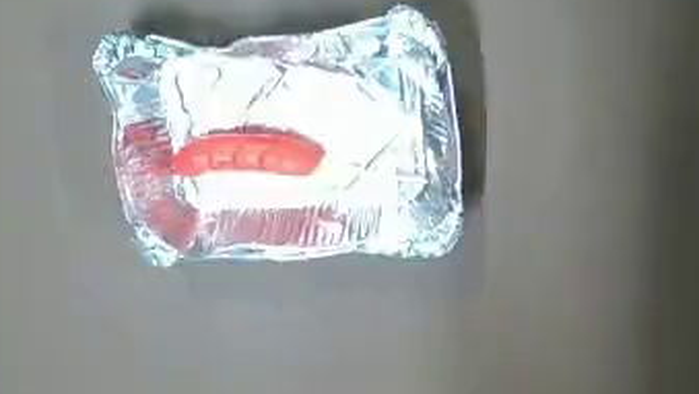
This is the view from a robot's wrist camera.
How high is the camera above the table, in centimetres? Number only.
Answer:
53.7
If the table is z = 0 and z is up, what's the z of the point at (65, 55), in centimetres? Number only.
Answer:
0.0
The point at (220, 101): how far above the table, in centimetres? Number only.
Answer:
1.8
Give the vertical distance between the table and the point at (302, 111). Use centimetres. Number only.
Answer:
1.7
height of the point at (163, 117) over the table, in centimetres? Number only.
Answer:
1.6
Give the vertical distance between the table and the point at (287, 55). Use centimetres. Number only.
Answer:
2.4
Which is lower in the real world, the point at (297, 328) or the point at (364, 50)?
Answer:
point at (297, 328)
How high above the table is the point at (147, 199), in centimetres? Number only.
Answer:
4.0
